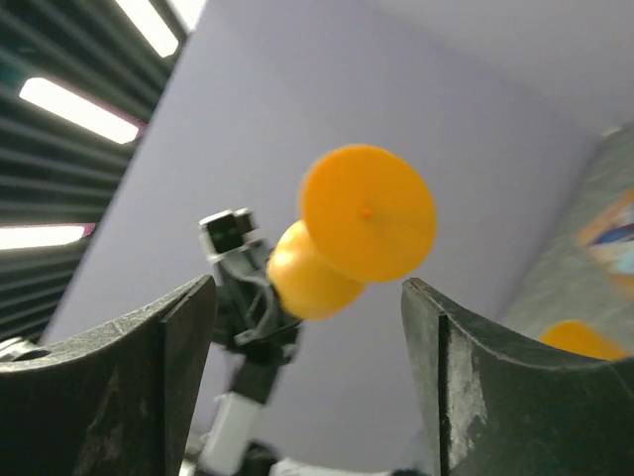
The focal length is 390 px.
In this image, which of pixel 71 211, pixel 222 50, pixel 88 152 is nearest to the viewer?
pixel 222 50

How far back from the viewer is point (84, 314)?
0.874 metres

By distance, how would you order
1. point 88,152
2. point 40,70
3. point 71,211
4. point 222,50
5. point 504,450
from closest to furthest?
point 504,450 → point 222,50 → point 40,70 → point 88,152 → point 71,211

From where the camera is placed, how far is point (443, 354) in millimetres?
98

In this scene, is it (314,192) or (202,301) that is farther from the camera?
(314,192)

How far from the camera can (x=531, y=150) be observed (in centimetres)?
83.6

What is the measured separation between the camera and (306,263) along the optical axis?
0.281 meters

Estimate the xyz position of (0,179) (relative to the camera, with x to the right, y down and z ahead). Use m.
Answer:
(-1.855, -0.315, 2.206)

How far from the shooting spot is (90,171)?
2785mm

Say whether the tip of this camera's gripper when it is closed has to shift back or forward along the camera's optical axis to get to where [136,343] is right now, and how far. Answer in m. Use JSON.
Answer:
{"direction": "back", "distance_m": 0.065}

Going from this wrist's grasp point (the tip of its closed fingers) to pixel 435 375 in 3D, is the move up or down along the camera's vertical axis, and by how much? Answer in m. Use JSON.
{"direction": "down", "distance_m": 0.021}

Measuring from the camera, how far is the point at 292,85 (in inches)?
32.35

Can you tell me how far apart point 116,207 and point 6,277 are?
8.124 ft

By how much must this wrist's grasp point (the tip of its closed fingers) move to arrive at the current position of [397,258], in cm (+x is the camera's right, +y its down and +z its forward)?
(4.0, -0.5, 4.9)

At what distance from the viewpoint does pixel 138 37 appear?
2453mm

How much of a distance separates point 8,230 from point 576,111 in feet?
9.815

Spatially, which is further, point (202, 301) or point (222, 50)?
point (222, 50)

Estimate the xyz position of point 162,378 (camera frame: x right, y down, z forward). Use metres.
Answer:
(-0.041, 0.036, 0.098)

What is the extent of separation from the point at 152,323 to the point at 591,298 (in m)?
0.719

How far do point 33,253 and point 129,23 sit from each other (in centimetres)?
170.1

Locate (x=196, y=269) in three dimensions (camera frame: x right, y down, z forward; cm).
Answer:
(-28.2, 7.5, 85.9)

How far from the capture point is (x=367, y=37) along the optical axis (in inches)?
31.91

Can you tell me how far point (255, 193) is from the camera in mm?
843

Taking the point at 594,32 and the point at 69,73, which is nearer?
the point at 594,32

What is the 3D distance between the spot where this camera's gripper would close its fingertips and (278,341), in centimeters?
33.7

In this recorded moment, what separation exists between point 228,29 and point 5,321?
313.0cm

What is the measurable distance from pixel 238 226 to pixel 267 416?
0.616m
